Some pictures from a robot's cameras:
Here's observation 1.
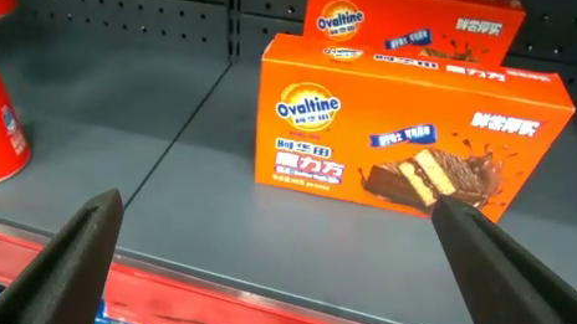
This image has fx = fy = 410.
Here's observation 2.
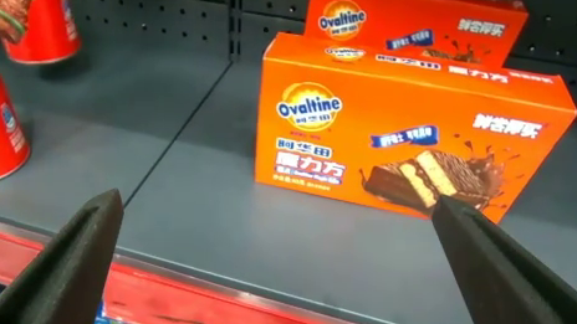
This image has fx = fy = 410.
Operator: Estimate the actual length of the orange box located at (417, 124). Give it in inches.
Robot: 6.8
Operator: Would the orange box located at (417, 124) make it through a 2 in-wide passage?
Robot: Nope.
